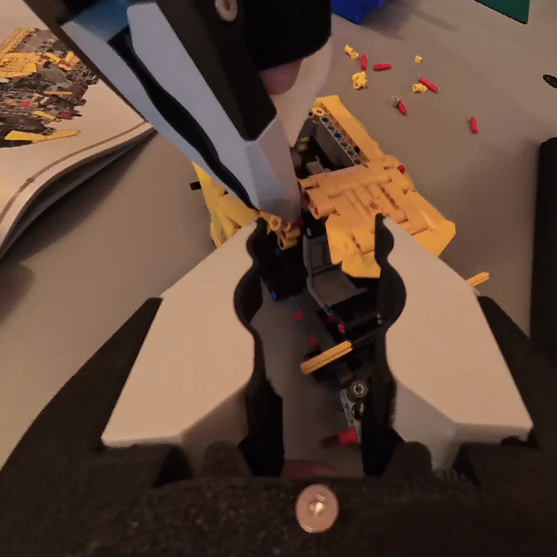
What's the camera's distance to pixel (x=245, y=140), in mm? I'd say 110 millimetres.
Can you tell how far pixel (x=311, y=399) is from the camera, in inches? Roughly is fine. Roughly 7 inches.
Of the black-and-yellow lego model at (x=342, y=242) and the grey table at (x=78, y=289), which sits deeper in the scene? Farther: the grey table
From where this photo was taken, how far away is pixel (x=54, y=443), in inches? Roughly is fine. It's about 3 inches away.
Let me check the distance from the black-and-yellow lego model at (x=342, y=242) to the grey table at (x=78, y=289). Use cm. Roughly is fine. Somewhere around 13 centimetres.
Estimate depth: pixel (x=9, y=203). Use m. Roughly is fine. Roughly 0.19 metres from the viewpoint.
